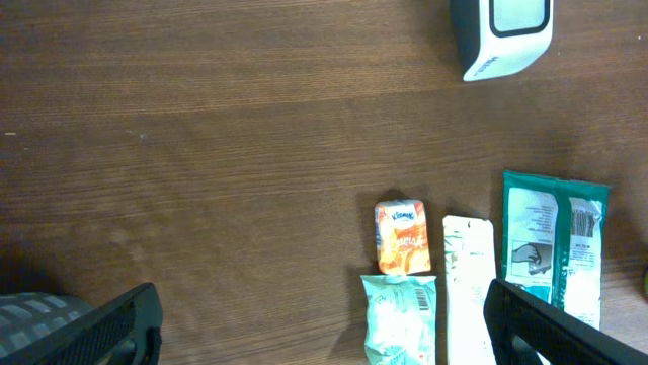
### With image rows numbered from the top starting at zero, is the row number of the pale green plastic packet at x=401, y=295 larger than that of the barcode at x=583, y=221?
yes

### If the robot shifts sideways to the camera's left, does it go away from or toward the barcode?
away from

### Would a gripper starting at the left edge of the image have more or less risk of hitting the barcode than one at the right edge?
less

